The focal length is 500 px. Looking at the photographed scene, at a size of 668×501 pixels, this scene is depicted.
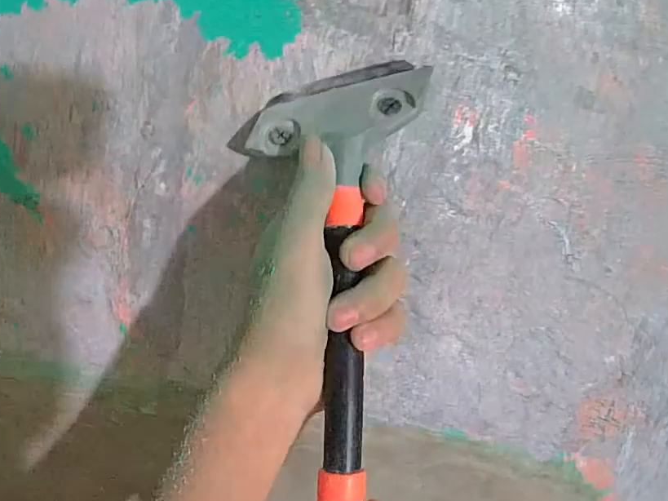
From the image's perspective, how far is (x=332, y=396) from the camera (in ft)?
0.77

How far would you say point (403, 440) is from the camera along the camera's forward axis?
1.305 feet

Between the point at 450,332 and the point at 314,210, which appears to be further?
the point at 450,332

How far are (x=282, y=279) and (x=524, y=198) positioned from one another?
0.588ft

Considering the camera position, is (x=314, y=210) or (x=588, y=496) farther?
(x=588, y=496)

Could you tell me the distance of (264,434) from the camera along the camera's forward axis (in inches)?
9.22

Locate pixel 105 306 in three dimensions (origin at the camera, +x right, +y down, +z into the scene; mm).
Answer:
(-165, 39, 337)

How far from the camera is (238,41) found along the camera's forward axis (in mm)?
264

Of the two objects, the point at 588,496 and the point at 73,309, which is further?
the point at 588,496

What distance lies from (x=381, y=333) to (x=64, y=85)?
0.23 metres

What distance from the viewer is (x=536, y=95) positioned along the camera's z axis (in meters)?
0.28

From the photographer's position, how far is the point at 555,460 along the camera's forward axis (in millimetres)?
417

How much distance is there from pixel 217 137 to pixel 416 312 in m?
0.17

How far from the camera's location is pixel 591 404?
389mm

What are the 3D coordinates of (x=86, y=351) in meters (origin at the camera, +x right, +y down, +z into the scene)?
(-0.192, 0.076, 0.352)

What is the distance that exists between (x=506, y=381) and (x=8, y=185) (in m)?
0.40

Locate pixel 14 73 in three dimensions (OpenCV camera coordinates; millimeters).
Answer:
(-190, -121, 255)

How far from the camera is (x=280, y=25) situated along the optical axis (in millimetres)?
260

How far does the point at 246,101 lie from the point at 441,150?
118 millimetres

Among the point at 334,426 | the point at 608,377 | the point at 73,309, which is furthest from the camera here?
the point at 608,377

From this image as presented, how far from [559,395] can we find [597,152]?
20.3cm

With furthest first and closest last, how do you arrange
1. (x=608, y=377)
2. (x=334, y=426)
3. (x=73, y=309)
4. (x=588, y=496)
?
(x=588, y=496) > (x=608, y=377) > (x=73, y=309) > (x=334, y=426)

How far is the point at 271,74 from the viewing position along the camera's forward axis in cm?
27.4
